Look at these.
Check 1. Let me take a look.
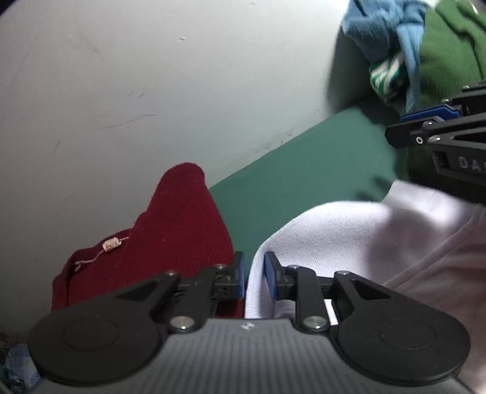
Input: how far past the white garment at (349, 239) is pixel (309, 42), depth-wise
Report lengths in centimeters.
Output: roughly 6.6 centimeters
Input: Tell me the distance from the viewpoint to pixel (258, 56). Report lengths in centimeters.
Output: roughly 21.2 centimeters
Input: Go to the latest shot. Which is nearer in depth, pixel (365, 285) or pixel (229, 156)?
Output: pixel (365, 285)
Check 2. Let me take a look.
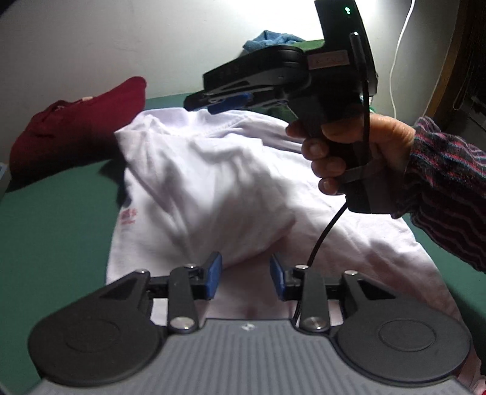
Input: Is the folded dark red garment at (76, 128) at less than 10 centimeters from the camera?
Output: no
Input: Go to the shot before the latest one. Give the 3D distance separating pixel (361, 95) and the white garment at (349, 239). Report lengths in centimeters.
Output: roughly 25.3 centimeters
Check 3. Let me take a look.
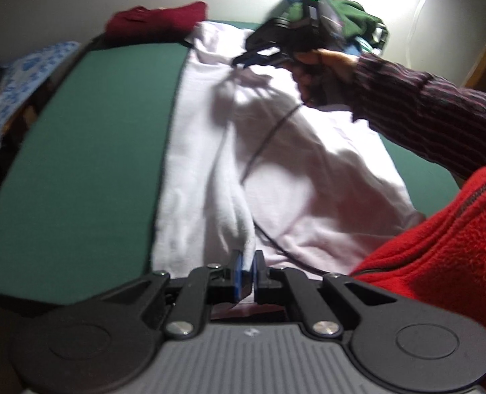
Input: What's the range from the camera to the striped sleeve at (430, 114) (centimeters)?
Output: roughly 20.1 centimeters
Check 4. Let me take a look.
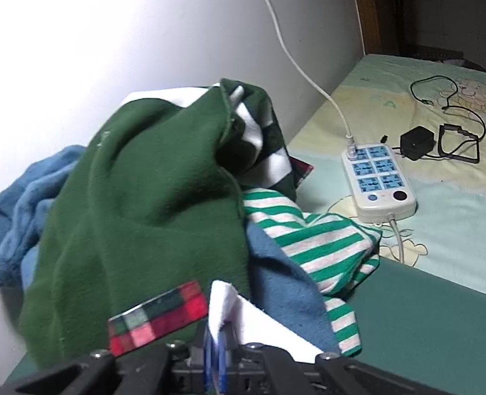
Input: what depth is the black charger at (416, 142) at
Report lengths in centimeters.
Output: roughly 58.0 centimeters
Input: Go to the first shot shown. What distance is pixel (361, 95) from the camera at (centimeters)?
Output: roughly 28.9 centimeters
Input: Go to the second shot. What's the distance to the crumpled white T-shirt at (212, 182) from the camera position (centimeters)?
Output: roughly 25.7 centimeters
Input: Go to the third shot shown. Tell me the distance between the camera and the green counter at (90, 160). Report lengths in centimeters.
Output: roughly 27.3 centimeters
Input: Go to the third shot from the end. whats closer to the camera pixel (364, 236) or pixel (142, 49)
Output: pixel (364, 236)
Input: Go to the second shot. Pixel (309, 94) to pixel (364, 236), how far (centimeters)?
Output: roughly 17.7 centimeters
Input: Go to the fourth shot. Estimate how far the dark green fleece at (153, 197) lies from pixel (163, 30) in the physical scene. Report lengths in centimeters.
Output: roughly 31.8 centimeters
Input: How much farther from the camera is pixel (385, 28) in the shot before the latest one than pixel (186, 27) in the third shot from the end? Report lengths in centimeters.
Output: 19.2 centimeters
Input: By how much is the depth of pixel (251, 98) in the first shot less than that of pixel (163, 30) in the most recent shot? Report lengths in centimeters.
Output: 19.8 centimeters
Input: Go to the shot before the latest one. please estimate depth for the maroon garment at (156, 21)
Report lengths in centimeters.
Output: roughly 45.4 centimeters
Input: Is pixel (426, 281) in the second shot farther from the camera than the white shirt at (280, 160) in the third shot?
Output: no
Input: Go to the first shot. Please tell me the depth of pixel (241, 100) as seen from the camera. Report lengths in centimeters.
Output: roughly 23.8 centimeters
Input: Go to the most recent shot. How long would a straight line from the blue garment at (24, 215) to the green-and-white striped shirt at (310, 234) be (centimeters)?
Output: roughly 25.6 centimeters
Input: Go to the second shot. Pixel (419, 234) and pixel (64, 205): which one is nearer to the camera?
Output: pixel (64, 205)
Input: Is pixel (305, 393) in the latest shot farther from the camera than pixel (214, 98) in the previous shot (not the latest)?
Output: no
